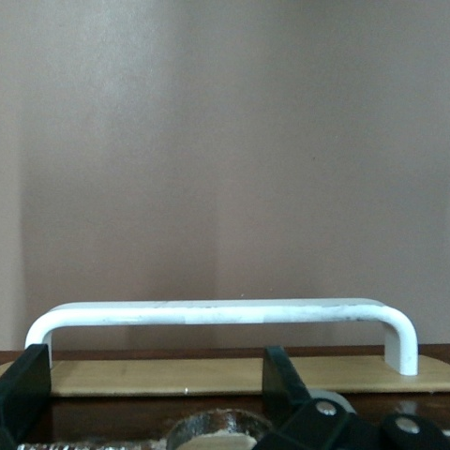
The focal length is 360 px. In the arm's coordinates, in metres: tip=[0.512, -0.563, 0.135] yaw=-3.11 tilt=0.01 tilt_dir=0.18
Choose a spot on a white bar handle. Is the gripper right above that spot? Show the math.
White bar handle: pixel (401, 355)
Spot straight below the gripper: (155, 366)
Offset right in the image ≈ 0.114 m
Offset up in the image ≈ 0.001 m
Image right, in the arm's axes = (cos(yaw), sin(yaw)) = (cos(-3.11), sin(-3.11)) = (-1.000, -0.032)
Image up, in the arm's axes = (-sin(yaw), cos(yaw)) = (0.032, -1.000)
Move = offset right · image right + offset up · image up = 0.114 · (-1.000, -0.032) + 0.001 · (0.032, -1.000) = (-0.114, -0.005) m
Target = tip + move = (0.512, -0.563) + (-0.114, -0.005) = (0.398, -0.568) m
Length of the move = √((-0.114)² + (-0.005)²) = 0.114 m
Lined up (within 0.02 m)? 0.114 ≥ 0.02, so no
